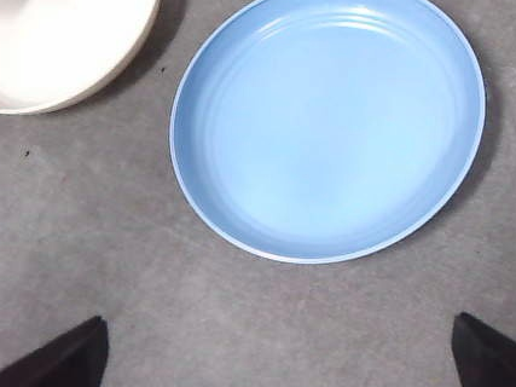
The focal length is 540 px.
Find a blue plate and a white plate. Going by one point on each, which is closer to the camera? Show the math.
Blue plate: pixel (328, 117), depth ≈ 36.2 cm
White plate: pixel (27, 48), depth ≈ 44.1 cm
Depths: 36.2 < 44.1
Closer: blue plate
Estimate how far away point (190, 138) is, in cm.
36.8
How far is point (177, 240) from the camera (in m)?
0.365
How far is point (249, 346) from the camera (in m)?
0.329
